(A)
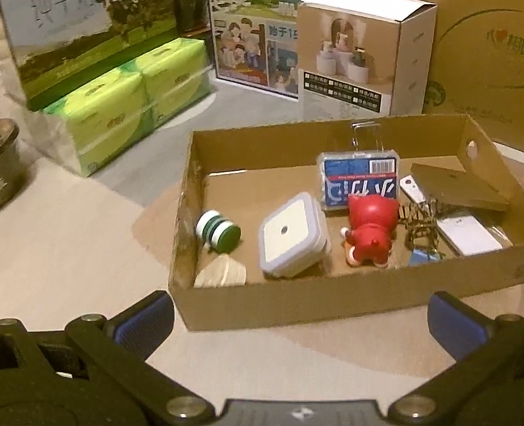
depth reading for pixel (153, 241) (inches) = 15.3
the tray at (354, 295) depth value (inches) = 11.2
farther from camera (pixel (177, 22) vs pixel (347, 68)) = pixel (177, 22)
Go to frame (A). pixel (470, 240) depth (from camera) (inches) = 13.1
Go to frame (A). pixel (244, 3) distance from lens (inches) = 20.6
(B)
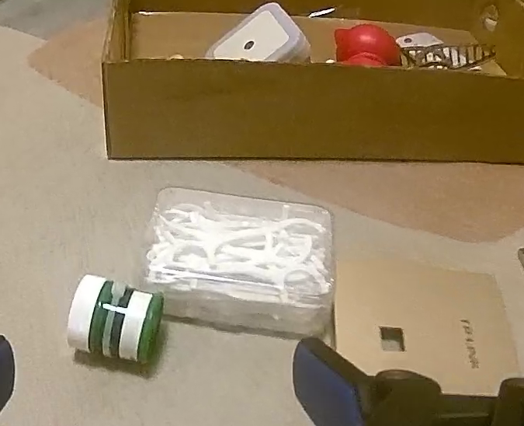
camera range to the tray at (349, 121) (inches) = 12.6
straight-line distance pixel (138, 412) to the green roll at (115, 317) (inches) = 1.5
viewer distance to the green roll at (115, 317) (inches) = 8.2
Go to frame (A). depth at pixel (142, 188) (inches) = 17.8
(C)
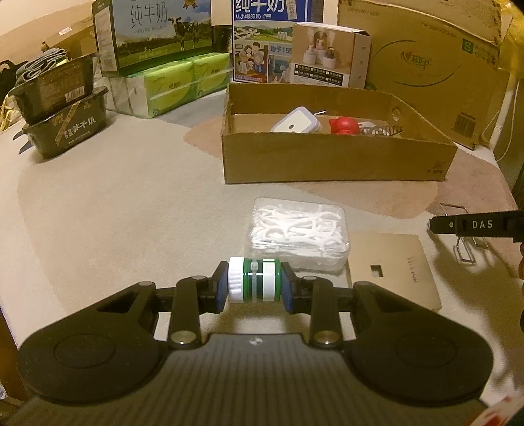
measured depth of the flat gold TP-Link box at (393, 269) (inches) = 7.1
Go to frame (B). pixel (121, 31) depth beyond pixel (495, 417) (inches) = 10.3
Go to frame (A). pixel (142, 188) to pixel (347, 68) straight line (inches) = 10.9
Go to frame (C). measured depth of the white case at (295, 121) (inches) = 12.0
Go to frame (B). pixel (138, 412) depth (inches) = 8.2
